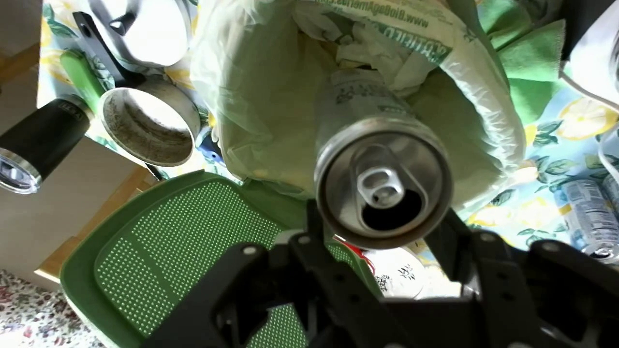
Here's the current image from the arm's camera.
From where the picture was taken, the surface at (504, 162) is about 0.31 m away.
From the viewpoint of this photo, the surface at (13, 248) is 1.27 m away.
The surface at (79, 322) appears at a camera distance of 1.25 m.
